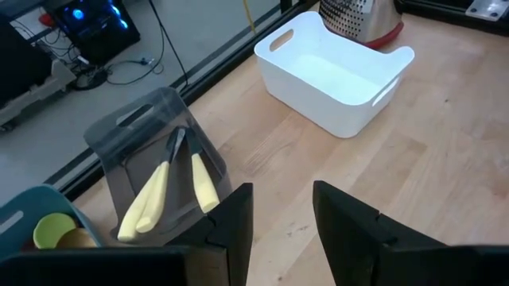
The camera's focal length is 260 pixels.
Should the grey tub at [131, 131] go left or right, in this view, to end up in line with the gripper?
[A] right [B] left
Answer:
A
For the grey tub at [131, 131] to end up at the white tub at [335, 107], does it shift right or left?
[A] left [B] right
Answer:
B
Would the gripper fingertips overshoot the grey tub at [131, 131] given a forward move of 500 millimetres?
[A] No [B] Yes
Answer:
B
